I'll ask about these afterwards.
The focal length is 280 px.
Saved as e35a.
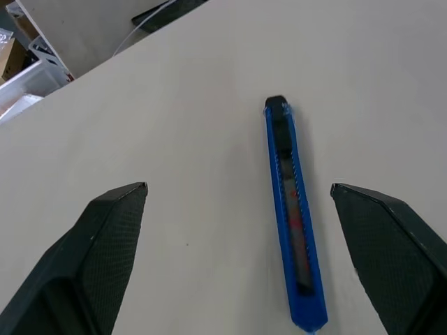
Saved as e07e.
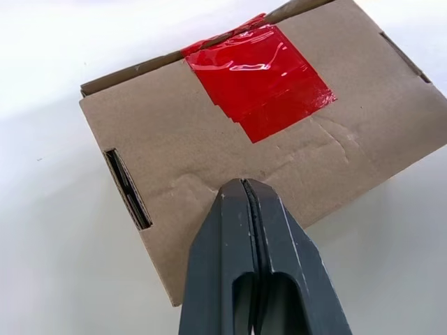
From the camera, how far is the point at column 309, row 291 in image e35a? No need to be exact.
5 inches.
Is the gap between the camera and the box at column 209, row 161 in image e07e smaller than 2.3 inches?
No.
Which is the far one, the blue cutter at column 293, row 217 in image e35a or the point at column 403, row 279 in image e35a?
The blue cutter at column 293, row 217 in image e35a.
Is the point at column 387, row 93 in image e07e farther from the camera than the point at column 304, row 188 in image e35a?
No.
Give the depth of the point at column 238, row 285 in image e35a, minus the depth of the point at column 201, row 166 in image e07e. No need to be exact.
1 inch.
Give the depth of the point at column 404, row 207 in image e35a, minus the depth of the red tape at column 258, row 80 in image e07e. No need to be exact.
-2 inches.
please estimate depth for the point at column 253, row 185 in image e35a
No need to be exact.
6 inches.
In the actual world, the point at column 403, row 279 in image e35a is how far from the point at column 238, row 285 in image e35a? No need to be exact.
3 inches.
